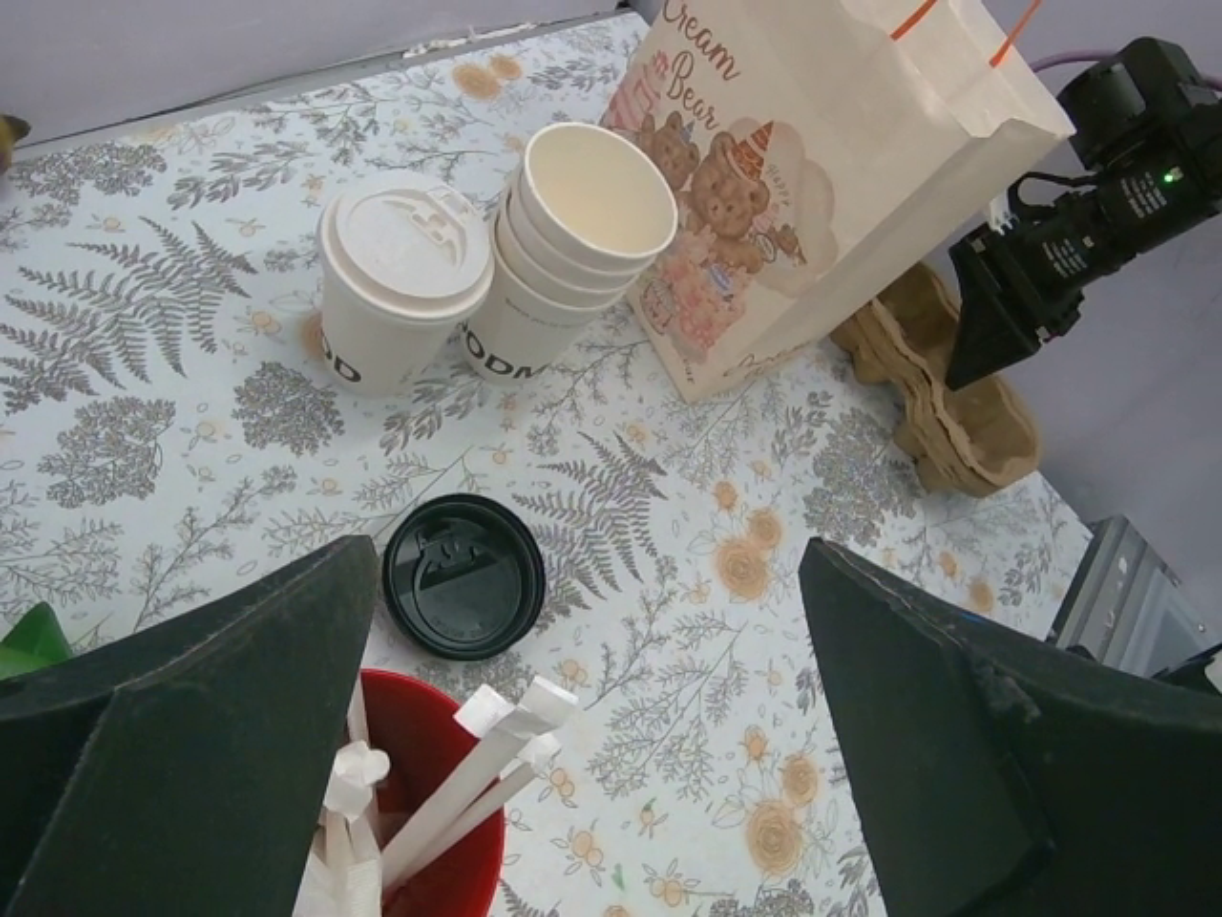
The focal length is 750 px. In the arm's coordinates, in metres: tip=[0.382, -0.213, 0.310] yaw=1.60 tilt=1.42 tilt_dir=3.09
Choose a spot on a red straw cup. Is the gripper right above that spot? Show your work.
Red straw cup: pixel (413, 726)
Going straight down, the gripper lands at: (417, 702)
Error right in the image: about 0.006 m
Error up in the image: about -0.002 m
Image right, in the arm's axes = (cos(yaw), sin(yaw)) = (cos(1.60), sin(1.60)) = (-0.029, 1.000)
Image up, in the arm's axes = (-sin(yaw), cos(yaw)) = (-1.000, -0.029)
Move = error right * image right + error up * image up = 0.006 * (-0.029, 1.000) + (-0.002) * (-1.000, -0.029) = (0.002, 0.006) m
Goal = tip + move = (0.382, -0.213) + (0.002, 0.006) = (0.384, -0.207) m
Distance to move = sqrt(0.002^2 + 0.006^2) = 0.006 m
Lined up (within 0.02 m)? 0.006 < 0.02, so yes
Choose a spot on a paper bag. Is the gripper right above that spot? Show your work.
Paper bag: pixel (825, 138)
Going straight down, the gripper lands at: (417, 702)
Error right in the image: about 0.166 m
Error up in the image: about 0.296 m
Image right, in the arm's axes = (cos(yaw), sin(yaw)) = (cos(1.60), sin(1.60)) = (-0.029, 1.000)
Image up, in the arm's axes = (-sin(yaw), cos(yaw)) = (-1.000, -0.029)
Move = error right * image right + error up * image up = 0.166 * (-0.029, 1.000) + 0.296 * (-1.000, -0.029) = (-0.301, 0.157) m
Goal = tip + move = (0.382, -0.213) + (-0.301, 0.157) = (0.081, -0.056) m
Distance to move = sqrt((-0.301)^2 + 0.157^2) = 0.339 m
Lined up (within 0.02 m)? 0.339 >= 0.02, so no
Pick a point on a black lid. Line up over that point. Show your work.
Black lid: pixel (464, 581)
Going straight down, the gripper lands at: (417, 702)
Error right in the image: about 0.043 m
Error up in the image: about 0.094 m
Image right, in the arm's axes = (cos(yaw), sin(yaw)) = (cos(1.60), sin(1.60)) = (-0.029, 1.000)
Image up, in the arm's axes = (-sin(yaw), cos(yaw)) = (-1.000, -0.029)
Move = error right * image right + error up * image up = 0.043 * (-0.029, 1.000) + 0.094 * (-1.000, -0.029) = (-0.095, 0.040) m
Goal = tip + move = (0.382, -0.213) + (-0.095, 0.040) = (0.287, -0.173) m
Distance to move = sqrt((-0.095)^2 + 0.040^2) = 0.103 m
Already lined up (within 0.02 m)? 0.103 >= 0.02, so no
